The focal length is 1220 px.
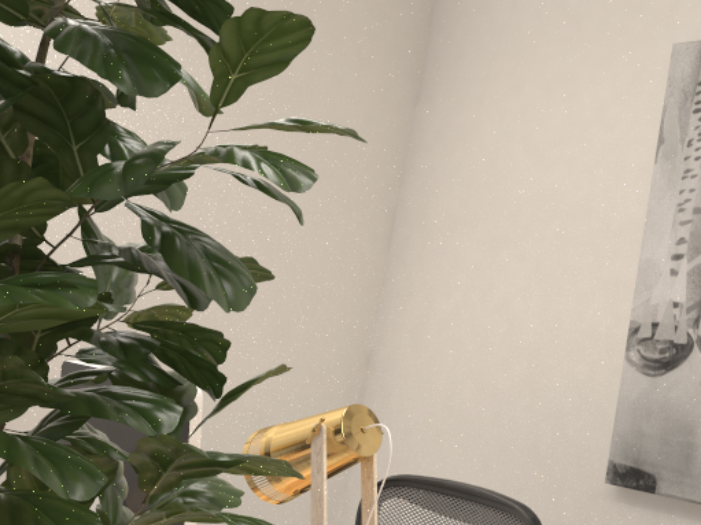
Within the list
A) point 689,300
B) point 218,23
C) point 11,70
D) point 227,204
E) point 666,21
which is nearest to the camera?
point 11,70

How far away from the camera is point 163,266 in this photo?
87 cm

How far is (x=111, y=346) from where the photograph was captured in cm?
85

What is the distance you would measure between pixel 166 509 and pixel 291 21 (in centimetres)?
34

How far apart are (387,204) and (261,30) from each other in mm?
3232

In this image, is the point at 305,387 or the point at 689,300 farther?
the point at 305,387

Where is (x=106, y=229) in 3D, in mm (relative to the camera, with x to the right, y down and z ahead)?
(-668, -92, 3403)

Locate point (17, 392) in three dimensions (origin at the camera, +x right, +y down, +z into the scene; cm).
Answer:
(-21, 8, 79)

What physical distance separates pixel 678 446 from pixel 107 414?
236cm

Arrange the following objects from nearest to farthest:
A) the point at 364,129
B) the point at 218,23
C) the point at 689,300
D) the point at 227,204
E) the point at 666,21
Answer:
the point at 218,23 → the point at 689,300 → the point at 666,21 → the point at 227,204 → the point at 364,129

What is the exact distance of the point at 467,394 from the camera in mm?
3614

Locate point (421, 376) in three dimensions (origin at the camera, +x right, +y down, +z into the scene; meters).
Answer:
(0.22, 0.35, 3.78)

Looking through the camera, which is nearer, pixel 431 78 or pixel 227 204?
pixel 227 204

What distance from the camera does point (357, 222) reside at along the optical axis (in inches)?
155

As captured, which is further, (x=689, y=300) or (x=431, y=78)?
(x=431, y=78)

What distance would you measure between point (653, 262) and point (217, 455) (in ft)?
8.01

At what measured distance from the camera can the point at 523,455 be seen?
3.39 meters

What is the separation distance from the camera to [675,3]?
3.29 meters

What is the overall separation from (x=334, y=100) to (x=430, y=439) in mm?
1104

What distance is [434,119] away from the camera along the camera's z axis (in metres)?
3.99

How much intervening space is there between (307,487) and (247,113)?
6.31 ft

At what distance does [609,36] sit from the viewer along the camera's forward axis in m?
3.46

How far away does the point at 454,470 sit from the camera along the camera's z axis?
3.59 m
